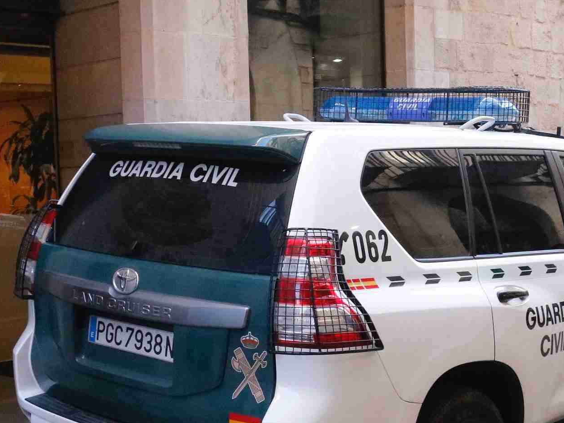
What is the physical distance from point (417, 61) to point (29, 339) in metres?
5.60

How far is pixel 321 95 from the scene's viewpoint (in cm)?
668

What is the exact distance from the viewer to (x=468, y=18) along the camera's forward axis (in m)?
9.85

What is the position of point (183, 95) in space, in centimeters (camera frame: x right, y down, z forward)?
(-69, -81, 723)

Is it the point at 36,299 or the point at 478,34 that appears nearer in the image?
the point at 36,299

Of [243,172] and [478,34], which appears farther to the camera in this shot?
[478,34]

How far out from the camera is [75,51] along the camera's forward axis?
25.2 feet

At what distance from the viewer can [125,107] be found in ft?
23.8

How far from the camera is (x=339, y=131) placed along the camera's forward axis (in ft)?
13.3

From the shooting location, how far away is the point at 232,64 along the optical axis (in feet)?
24.9

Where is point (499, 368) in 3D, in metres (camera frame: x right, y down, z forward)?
(0.93, 0.67, 4.40)

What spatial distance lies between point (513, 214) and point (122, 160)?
70.5 inches

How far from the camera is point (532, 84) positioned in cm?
1052

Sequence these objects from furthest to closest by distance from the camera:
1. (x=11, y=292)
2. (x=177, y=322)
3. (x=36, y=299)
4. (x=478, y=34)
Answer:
(x=478, y=34) > (x=11, y=292) > (x=36, y=299) > (x=177, y=322)

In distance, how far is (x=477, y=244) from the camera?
4469 millimetres

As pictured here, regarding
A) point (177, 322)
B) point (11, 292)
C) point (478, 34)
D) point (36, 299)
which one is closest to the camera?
point (177, 322)

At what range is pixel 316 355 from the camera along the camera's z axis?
361 cm

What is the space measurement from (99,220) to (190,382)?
0.92 metres

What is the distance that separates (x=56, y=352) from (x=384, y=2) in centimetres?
601

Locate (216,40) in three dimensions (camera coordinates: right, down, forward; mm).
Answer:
(-473, -1232, 7457)

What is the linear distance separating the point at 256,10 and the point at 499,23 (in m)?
2.87

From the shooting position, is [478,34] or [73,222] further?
[478,34]

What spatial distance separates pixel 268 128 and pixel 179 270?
26.1 inches
